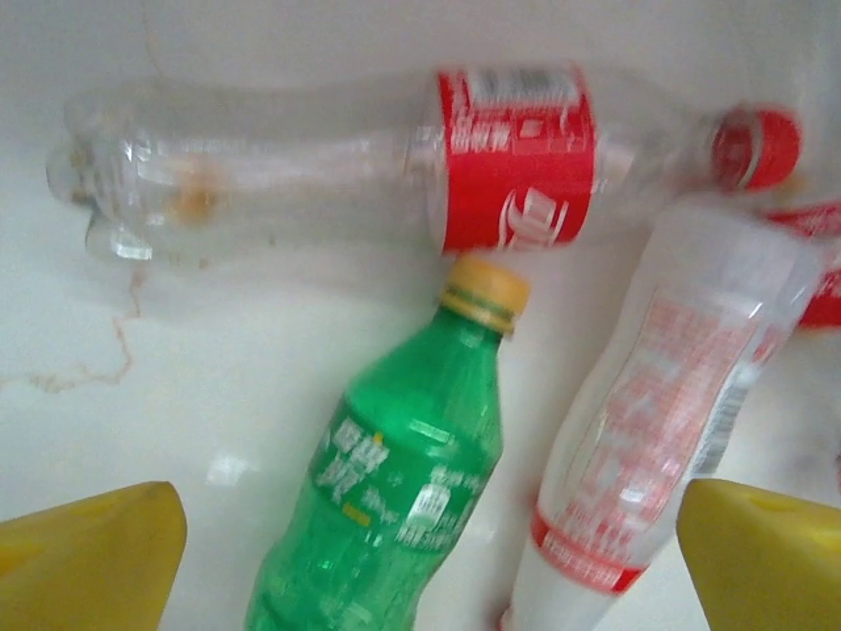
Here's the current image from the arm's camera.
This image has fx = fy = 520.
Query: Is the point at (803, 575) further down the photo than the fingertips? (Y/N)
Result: Y
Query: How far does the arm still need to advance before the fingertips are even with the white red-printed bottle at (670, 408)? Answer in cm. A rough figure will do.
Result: 7
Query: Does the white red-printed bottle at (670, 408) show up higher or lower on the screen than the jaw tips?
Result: higher
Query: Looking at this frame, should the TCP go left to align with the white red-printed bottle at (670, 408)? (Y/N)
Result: N
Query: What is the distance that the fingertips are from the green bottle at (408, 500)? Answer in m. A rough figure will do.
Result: 0.07
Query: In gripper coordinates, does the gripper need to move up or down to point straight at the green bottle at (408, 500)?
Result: down
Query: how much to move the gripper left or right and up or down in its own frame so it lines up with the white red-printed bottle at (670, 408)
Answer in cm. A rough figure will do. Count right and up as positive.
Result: (8, -3)
